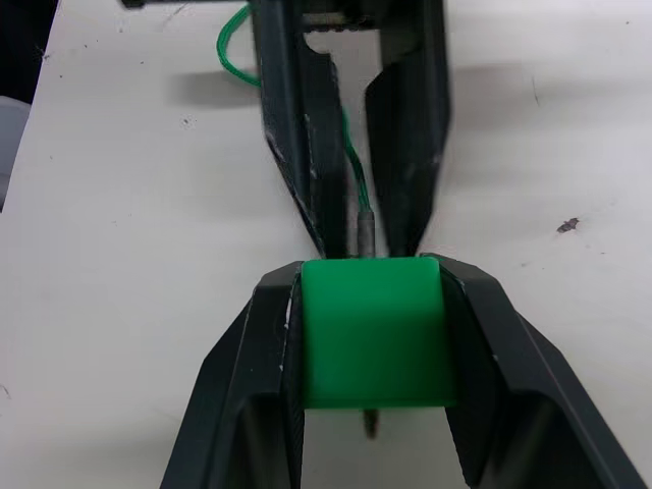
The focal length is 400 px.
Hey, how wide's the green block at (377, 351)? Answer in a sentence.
My estimate is 26 millimetres.
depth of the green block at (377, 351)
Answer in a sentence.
Its depth is about 72 millimetres.
